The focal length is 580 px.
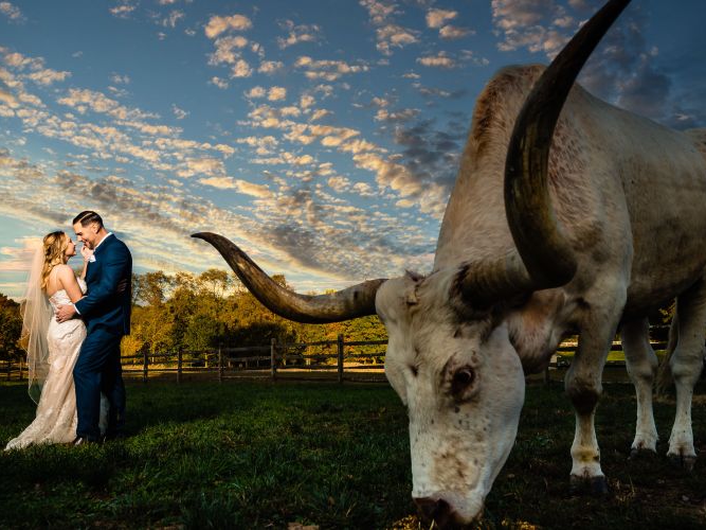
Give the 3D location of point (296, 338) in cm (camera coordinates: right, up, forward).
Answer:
(-465, -611, 4788)

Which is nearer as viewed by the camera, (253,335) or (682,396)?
(682,396)

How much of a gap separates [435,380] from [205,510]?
146 centimetres

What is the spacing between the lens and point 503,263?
8.82ft

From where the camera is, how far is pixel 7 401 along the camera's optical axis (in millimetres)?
13306

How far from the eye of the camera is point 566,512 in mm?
3280

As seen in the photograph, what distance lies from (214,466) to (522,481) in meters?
2.35

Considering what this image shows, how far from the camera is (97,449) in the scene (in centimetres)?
506

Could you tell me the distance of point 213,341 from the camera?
1730 inches

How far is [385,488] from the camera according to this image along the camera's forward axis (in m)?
3.86

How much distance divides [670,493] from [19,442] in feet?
18.9

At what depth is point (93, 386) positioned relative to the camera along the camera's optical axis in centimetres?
586

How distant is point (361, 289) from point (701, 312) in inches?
167

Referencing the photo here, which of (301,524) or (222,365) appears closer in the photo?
(301,524)

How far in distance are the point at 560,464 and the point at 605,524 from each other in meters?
1.46

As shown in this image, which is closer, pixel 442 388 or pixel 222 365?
pixel 442 388

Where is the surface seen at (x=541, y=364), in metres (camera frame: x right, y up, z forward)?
(1.13, -0.59, 3.44)

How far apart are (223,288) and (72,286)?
42.5 m

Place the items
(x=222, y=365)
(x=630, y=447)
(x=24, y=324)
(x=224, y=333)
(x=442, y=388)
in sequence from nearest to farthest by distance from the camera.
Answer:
(x=442, y=388) < (x=630, y=447) < (x=24, y=324) < (x=222, y=365) < (x=224, y=333)

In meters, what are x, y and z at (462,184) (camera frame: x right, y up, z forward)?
(0.77, 0.57, 4.08)

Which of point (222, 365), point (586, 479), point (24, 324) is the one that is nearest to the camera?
point (586, 479)

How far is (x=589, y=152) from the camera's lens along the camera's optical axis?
13.8 ft

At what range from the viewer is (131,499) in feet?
11.9
